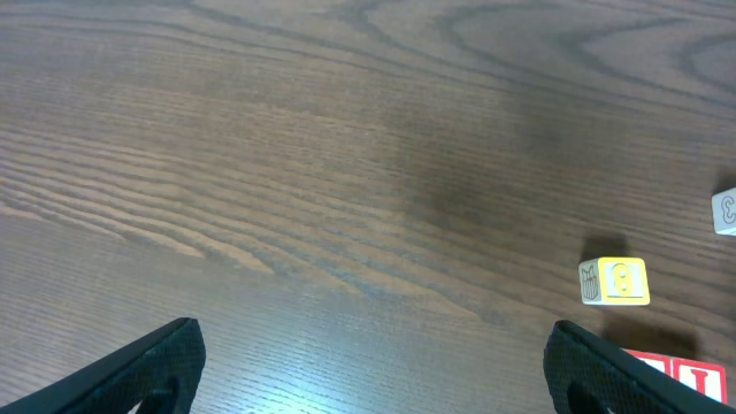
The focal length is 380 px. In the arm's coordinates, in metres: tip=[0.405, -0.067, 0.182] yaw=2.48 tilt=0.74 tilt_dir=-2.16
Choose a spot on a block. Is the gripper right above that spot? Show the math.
Block: at (614, 285)
Spot straight below the gripper: (386, 325)
Offset right in the picture: about 0.149 m
Offset up in the picture: about 0.026 m
Picture right, in the arm's axes = (cos(yaw), sin(yaw)) = (cos(2.48), sin(2.48)) = (-0.789, 0.614)
Picture up, in the arm's axes = (-sin(yaw), cos(yaw)) = (-0.614, -0.789)
Move = offset right * picture right + offset up * picture up = 0.149 * (-0.789, 0.614) + 0.026 * (-0.614, -0.789) = (-0.134, 0.071) m
Goal = tip + move = (0.405, -0.067) + (-0.134, 0.071) = (0.271, 0.004) m
Distance to move = sqrt((-0.134)^2 + 0.071^2) = 0.152 m
Lined up (within 0.02 m)? 0.152 >= 0.02, so no
